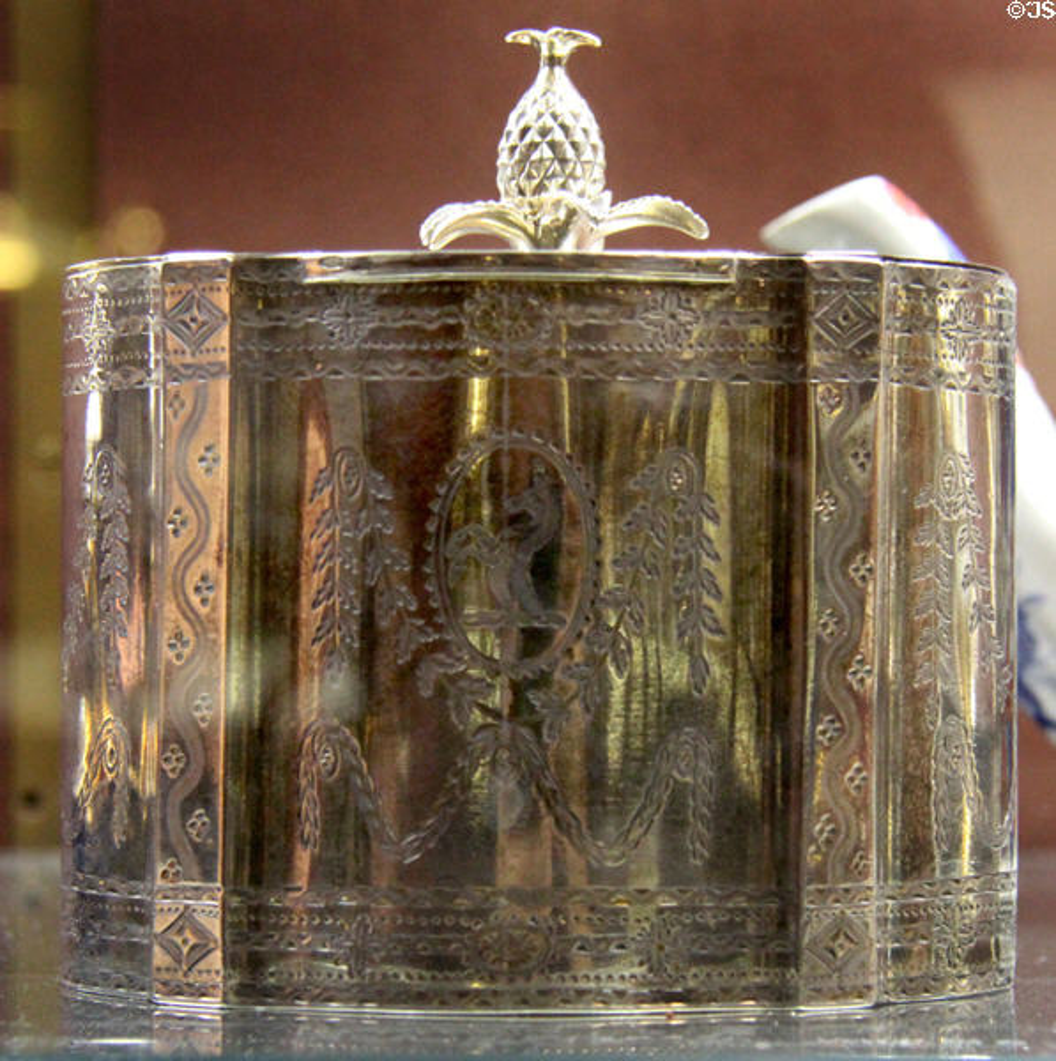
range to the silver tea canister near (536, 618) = 50.8 centimeters
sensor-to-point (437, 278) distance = 51.1 centimeters
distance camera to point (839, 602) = 51.3 centimeters
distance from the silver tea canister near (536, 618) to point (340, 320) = 5.0 centimeters
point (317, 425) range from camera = 51.3 centimeters
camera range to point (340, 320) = 51.4 centimeters
